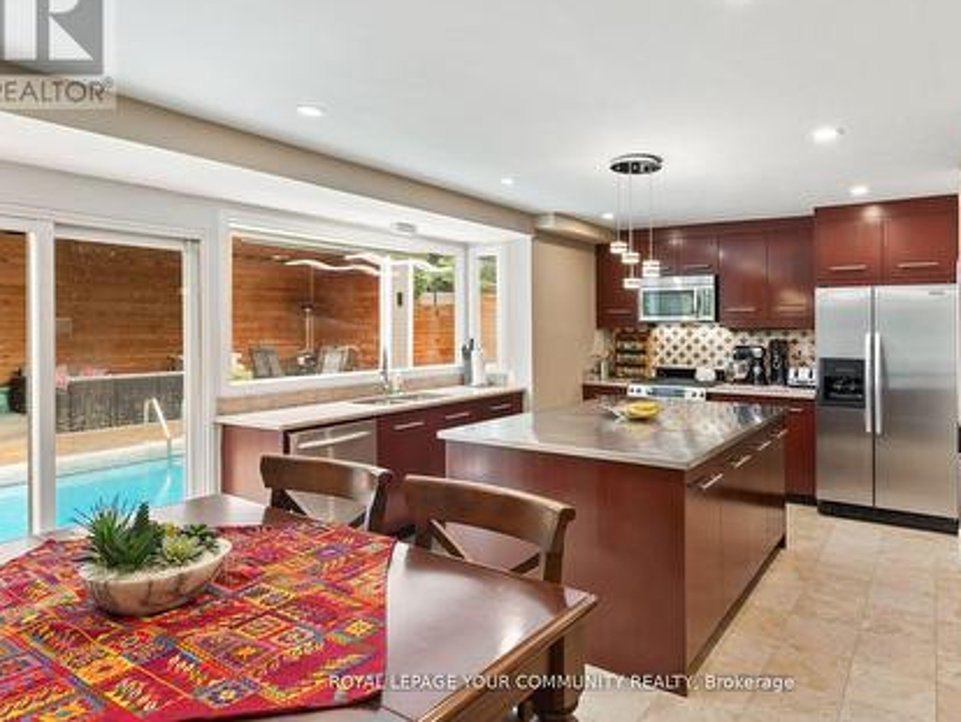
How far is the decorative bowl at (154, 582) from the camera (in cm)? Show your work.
Edges: (81, 580), (231, 550)
Real size ≈ 29.0 cm
Apparent size = √((231 - 81)² + (580 - 550)²) = 153 px
Focal length ≈ 610 px
Depth = focal length · real size / apparent size = 610 · 29.0 / 153 = 115.6 cm
